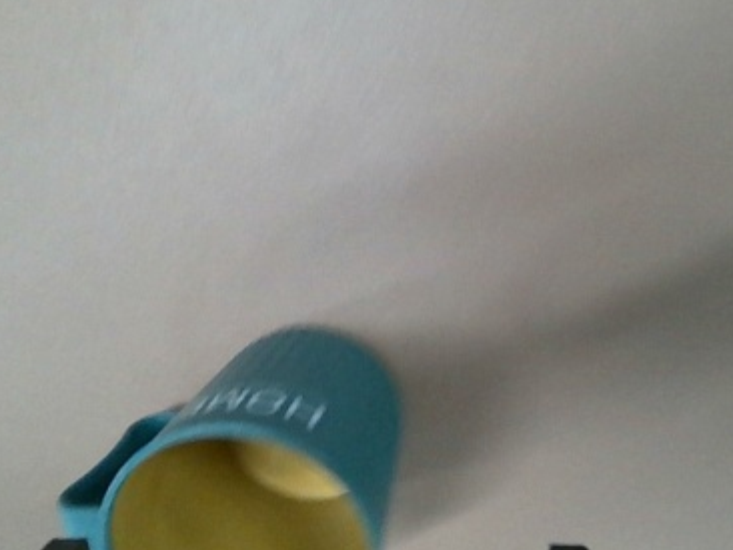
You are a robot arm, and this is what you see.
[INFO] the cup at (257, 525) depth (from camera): 0.29 m
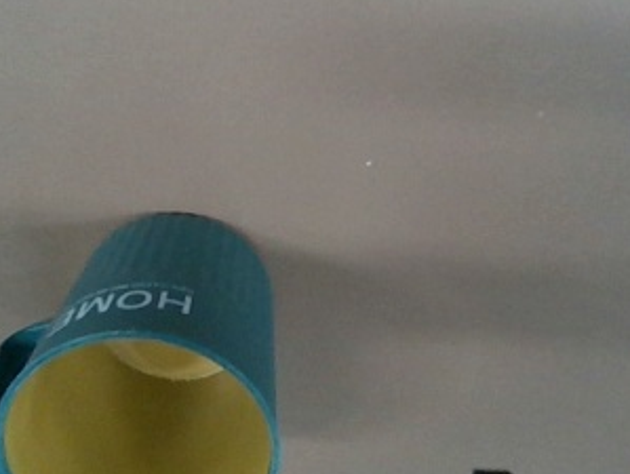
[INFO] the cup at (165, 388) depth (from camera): 0.33 m
